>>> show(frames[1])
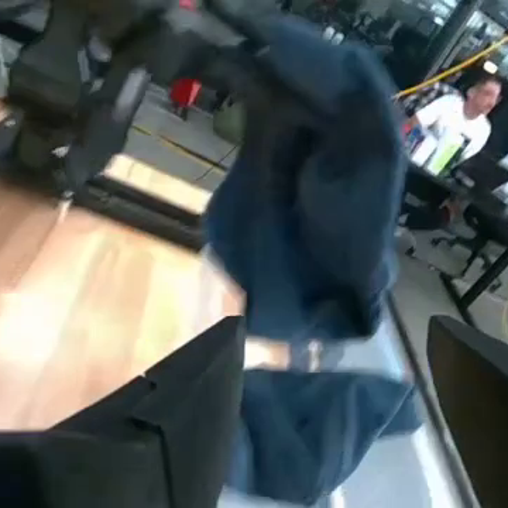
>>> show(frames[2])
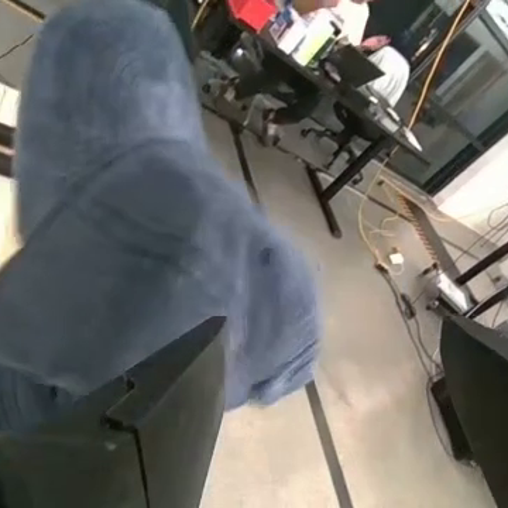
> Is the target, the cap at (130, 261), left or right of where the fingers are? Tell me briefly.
Left, as far as I can tell.
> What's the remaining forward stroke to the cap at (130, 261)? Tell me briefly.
8.0 centimetres from the fingertips.
